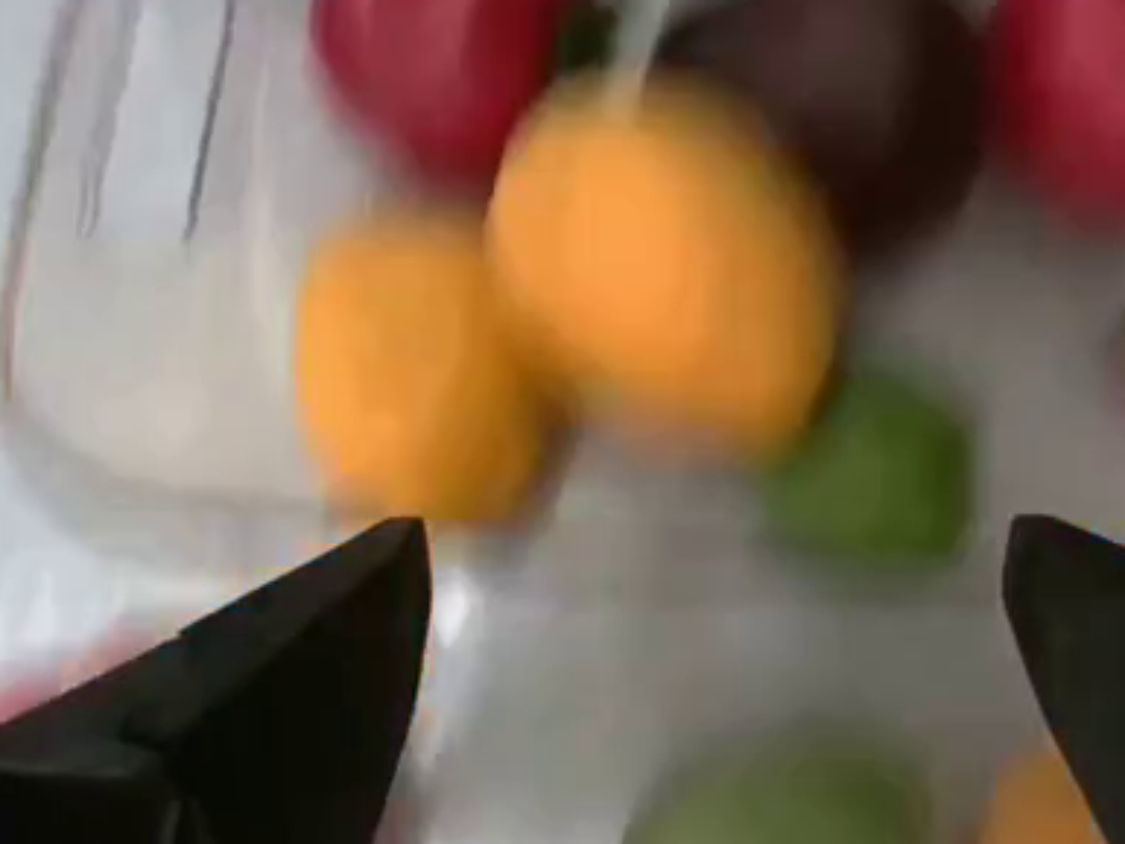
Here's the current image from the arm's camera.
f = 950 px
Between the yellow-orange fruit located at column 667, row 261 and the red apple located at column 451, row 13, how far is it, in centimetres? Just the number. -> 7.0
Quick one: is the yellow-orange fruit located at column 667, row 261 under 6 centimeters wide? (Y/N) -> N.
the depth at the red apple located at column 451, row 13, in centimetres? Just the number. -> 18.9
